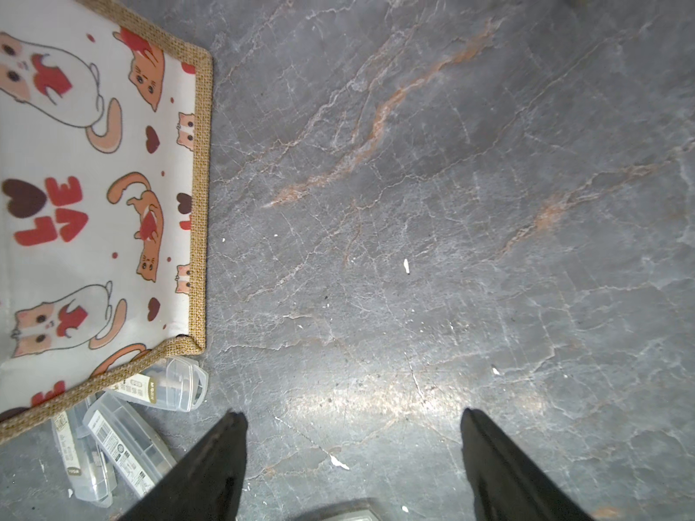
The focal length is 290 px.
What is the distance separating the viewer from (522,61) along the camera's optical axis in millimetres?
160

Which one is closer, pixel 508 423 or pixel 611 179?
pixel 611 179

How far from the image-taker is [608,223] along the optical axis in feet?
0.510

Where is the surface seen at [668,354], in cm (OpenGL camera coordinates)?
(17.3, -4.7, -15.3)

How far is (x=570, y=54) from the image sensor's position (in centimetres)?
15.3

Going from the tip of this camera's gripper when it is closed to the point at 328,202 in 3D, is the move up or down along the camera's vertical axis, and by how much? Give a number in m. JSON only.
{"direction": "up", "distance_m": 0.088}

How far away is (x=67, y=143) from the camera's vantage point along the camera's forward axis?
142 millimetres

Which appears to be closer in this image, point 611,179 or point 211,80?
point 611,179

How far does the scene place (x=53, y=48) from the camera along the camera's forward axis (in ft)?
0.447

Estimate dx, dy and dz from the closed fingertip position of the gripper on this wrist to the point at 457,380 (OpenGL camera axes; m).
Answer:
(0.069, -0.023, -0.094)

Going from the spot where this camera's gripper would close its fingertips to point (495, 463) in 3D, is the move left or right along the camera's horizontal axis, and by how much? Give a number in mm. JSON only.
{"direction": "right", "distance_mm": 35}

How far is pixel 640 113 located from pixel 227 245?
26.6cm

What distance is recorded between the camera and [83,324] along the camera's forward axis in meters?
0.161

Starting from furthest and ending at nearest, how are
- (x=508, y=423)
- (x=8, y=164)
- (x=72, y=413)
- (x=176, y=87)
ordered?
(x=72, y=413) > (x=176, y=87) > (x=508, y=423) > (x=8, y=164)

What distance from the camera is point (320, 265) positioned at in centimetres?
21.0

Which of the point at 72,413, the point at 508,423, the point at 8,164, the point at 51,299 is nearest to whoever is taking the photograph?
the point at 8,164

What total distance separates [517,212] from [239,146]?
0.639 feet

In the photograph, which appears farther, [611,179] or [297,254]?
[297,254]

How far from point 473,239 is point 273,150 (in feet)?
0.489

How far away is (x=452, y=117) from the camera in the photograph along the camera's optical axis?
0.174m

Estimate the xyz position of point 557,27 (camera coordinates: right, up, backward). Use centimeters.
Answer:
(11.3, 11.6, -15.3)

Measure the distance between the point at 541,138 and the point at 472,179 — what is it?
0.131ft

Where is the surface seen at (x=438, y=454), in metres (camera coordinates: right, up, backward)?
(0.062, -0.123, -0.198)

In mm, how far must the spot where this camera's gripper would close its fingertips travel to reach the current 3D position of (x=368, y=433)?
135

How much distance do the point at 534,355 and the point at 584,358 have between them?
0.025 m

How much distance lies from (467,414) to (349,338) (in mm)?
122

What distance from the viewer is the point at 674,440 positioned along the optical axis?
156mm
